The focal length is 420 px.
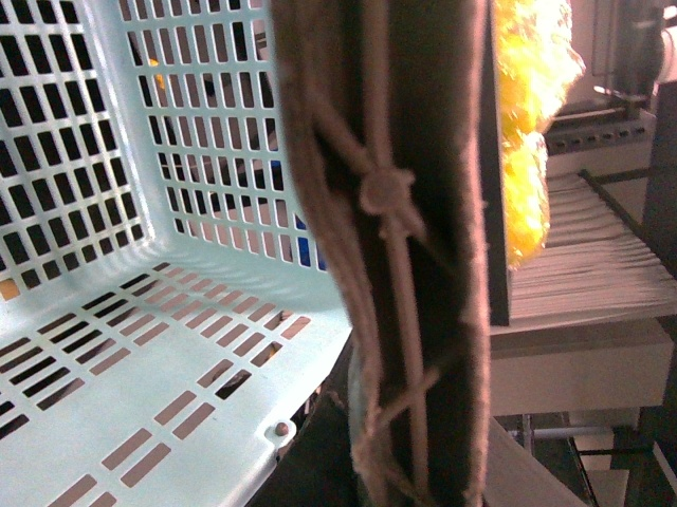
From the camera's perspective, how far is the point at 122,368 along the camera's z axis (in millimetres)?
246

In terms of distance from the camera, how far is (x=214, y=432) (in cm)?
20.4

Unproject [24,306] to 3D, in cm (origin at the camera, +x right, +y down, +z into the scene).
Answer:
(-21.2, 3.2, 28.2)

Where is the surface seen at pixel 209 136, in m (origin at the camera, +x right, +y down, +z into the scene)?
(-0.089, -0.085, 0.292)

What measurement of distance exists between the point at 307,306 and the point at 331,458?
8.45 inches

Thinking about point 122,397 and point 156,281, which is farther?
point 156,281

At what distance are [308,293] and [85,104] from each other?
0.201 meters

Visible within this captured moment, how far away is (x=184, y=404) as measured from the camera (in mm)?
221

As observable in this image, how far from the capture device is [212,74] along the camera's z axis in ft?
0.872

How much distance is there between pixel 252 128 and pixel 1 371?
0.215m

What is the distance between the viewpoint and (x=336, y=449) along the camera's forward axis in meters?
0.070

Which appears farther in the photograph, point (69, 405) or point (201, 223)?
point (201, 223)

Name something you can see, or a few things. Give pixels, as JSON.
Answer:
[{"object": "zip tie", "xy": [386, 194]}]

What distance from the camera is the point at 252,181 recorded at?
297 mm

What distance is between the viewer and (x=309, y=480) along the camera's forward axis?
6.4 cm

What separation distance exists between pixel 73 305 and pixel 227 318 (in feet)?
0.384

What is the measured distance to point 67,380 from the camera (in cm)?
23.9
